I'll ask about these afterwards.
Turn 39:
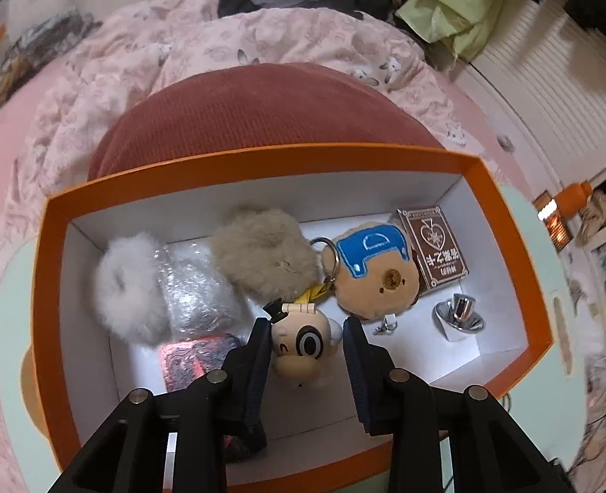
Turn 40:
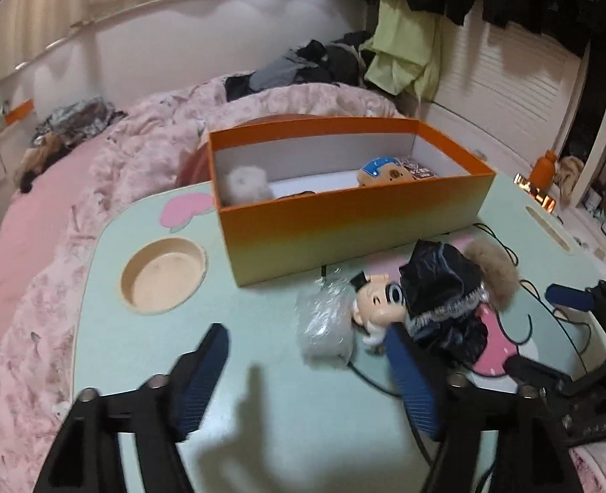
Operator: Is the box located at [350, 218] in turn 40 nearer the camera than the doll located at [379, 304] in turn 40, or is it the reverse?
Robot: The doll
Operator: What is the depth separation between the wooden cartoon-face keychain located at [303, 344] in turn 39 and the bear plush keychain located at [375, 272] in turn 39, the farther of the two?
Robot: 2.7 cm
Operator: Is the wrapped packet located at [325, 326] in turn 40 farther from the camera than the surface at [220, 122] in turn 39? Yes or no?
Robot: No
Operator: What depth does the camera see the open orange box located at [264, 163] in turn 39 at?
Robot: 11.3 cm
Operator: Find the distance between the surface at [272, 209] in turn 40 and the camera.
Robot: 14.3 cm
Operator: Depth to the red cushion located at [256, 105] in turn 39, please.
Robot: 17.3 cm
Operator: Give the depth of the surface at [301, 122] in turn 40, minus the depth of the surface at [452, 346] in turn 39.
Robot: 9.1 cm
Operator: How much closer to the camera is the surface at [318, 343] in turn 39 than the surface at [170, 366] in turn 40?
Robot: 3.1 cm
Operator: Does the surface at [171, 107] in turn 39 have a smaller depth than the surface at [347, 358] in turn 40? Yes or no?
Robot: No
